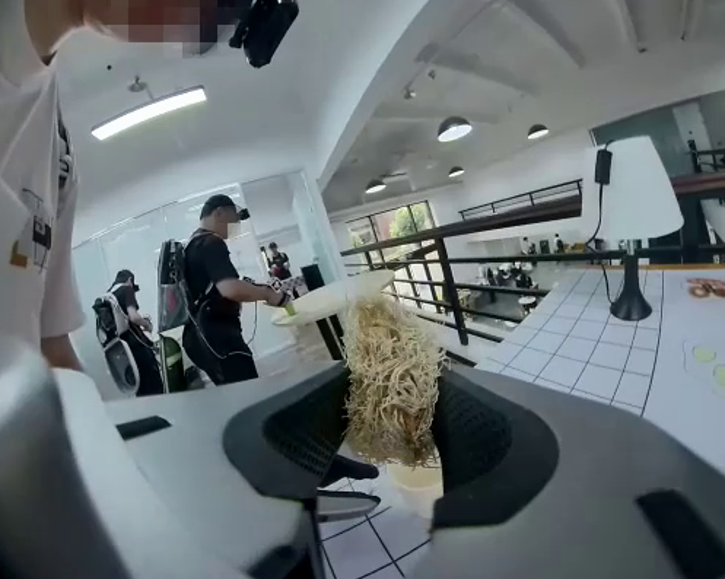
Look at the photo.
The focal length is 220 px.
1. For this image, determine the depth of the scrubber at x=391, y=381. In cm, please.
About 8.5 centimetres.
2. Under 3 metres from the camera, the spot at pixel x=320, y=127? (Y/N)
Y.
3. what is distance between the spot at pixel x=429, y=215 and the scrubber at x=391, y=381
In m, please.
About 6.407 metres.
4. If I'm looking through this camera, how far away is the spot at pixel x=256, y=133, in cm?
About 245.2 centimetres.
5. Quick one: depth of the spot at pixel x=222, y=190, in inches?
About 99.2 inches.
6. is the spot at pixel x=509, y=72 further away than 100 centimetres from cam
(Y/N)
Y.
